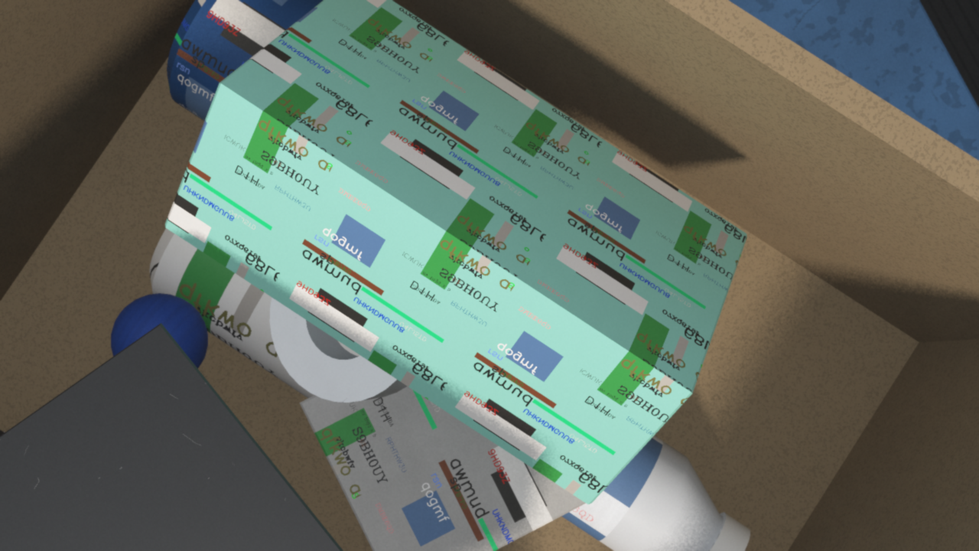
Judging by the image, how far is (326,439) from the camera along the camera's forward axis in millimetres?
473

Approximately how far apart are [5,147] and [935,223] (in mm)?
358

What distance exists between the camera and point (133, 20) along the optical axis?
20.80 inches

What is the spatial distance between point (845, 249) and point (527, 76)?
0.545 feet

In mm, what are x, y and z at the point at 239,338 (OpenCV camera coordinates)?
(-108, 27, 521)

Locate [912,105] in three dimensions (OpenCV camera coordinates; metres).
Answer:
(0.206, -0.083, 0.591)

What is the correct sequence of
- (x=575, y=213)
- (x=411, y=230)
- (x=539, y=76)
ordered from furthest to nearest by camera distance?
(x=539, y=76)
(x=575, y=213)
(x=411, y=230)

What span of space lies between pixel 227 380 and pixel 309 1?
18.3 centimetres

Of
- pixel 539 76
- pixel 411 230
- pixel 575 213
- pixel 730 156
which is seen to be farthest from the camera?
pixel 539 76

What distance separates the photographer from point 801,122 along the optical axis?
0.40 meters

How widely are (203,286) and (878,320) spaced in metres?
0.32

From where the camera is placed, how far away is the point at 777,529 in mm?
573

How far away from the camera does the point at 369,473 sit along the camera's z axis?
47.3cm

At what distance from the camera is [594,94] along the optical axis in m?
0.52

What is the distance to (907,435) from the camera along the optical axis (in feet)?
1.70

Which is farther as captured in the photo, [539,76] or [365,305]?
[539,76]

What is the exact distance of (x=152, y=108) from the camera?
0.59 m

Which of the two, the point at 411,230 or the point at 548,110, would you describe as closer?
the point at 411,230

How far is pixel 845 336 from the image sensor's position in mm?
580

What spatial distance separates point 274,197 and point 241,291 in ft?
0.46

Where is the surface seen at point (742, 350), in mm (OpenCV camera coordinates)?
(121, 36, 579)

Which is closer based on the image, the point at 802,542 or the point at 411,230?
the point at 411,230

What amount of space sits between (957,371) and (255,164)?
31.1 centimetres
